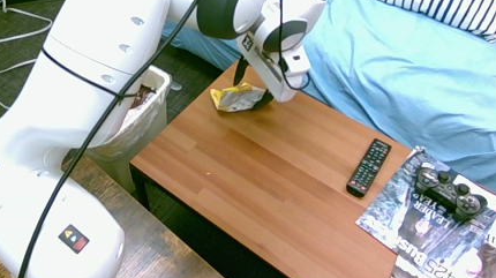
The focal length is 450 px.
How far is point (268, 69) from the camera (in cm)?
103.3
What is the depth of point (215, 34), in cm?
49.9
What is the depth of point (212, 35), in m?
0.50
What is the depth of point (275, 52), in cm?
88.6
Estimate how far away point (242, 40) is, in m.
1.09
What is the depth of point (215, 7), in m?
0.48
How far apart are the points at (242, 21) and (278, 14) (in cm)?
38.7
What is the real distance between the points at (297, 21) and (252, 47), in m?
0.21
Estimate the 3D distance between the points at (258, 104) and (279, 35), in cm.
27.7
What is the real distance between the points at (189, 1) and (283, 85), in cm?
55.3
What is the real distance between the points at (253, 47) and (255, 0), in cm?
58.1
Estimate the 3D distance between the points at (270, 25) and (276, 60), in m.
0.14
